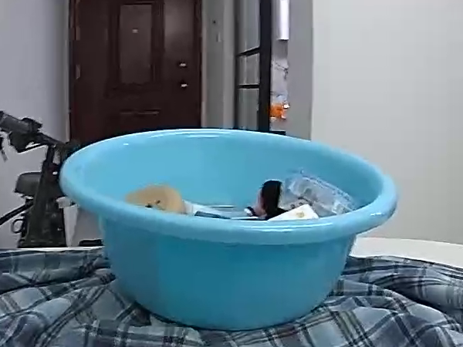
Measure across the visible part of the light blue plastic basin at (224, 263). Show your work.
Physical size ~ 21.6 cm
Edges: (99, 229), (375, 229)
Size in the image = 375 - 99 = 276 px
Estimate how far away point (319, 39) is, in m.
1.535
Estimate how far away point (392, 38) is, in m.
1.538
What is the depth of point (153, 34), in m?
4.008
